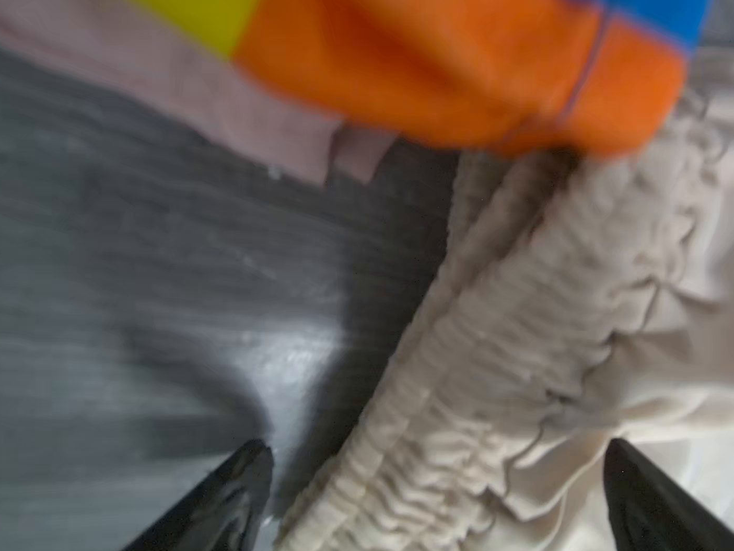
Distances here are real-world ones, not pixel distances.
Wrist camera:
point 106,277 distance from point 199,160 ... 30 mm.
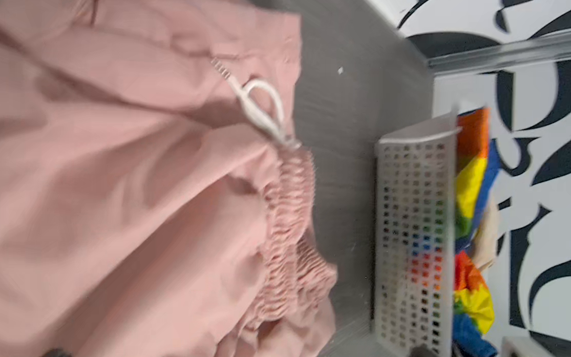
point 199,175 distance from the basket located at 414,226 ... 342 mm.
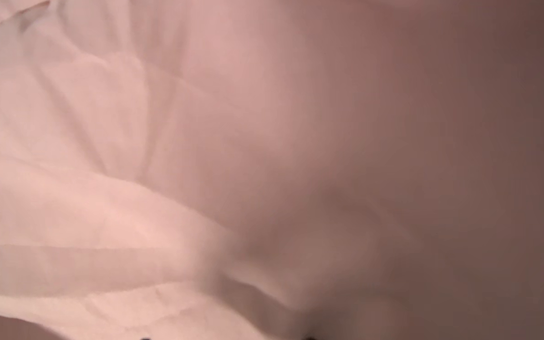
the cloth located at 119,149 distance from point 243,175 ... 42 mm.
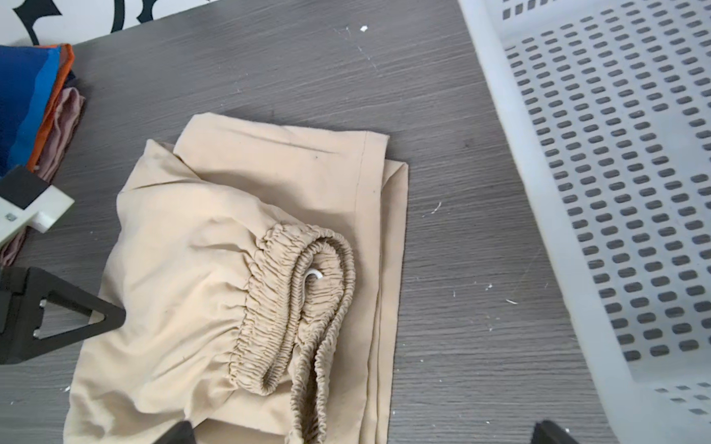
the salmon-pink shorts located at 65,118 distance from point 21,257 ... 171 mm.
